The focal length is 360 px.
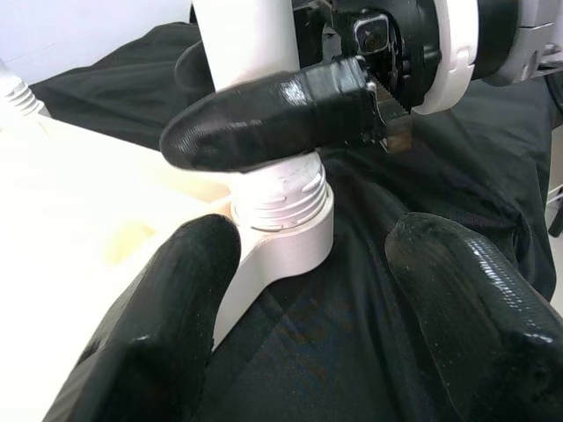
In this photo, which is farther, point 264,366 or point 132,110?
point 132,110

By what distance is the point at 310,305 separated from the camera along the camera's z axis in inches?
7.27

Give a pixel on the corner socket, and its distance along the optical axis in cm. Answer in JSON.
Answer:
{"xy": [286, 224], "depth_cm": 16.9}

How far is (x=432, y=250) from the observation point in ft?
0.254

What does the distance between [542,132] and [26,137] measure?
0.408 metres

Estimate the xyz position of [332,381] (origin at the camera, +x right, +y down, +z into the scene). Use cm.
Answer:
(2.2, 7.4, 15.6)

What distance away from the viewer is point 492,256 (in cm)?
6.8

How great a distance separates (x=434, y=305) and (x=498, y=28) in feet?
0.319

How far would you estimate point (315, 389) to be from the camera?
15.5 centimetres

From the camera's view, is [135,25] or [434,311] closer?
[434,311]

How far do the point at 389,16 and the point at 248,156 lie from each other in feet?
0.209

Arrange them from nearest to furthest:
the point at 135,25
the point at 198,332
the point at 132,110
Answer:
the point at 198,332 < the point at 132,110 < the point at 135,25

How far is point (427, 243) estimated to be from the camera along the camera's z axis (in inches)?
3.12

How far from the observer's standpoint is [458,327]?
0.067 meters

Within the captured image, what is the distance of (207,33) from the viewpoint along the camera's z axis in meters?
0.114

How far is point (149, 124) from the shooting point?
33.7cm

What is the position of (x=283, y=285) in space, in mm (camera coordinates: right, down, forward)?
(1, 41, 197)
